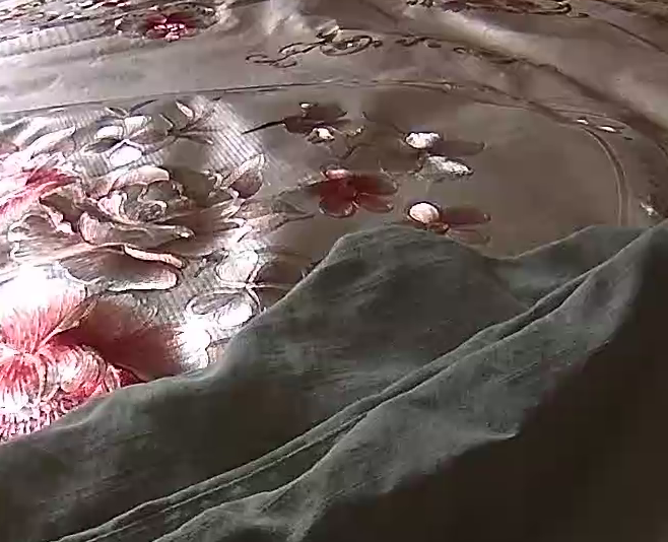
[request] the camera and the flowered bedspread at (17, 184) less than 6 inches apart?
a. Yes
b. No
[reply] b
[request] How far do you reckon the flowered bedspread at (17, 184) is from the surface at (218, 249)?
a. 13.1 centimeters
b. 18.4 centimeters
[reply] a
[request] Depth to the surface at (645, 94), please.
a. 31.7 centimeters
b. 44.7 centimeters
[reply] b
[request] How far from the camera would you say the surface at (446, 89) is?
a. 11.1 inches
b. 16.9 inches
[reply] b
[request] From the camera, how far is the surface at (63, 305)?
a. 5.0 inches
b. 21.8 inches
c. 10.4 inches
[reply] c
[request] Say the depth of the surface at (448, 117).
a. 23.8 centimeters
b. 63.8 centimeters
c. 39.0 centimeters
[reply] c
